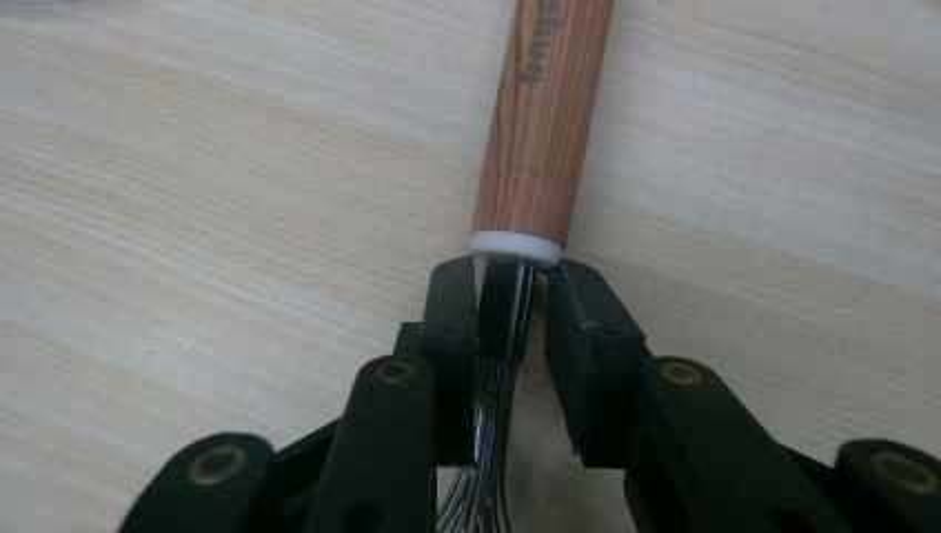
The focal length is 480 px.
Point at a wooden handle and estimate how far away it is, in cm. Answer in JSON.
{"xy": [533, 158], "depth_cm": 8.4}
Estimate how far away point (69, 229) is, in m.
0.133
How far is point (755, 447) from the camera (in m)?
0.056
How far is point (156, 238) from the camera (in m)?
0.129
